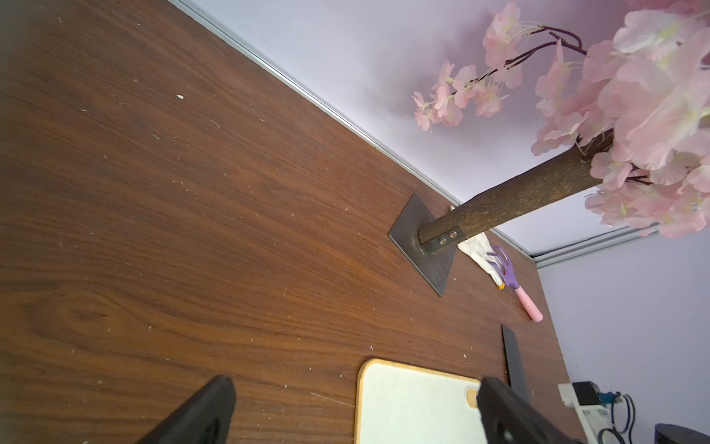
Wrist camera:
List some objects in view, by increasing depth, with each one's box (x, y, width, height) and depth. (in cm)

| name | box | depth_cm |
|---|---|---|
| white cutting board | [354, 359, 133, 85] | 30.0 |
| white glove | [458, 232, 47, 57] | 55.9 |

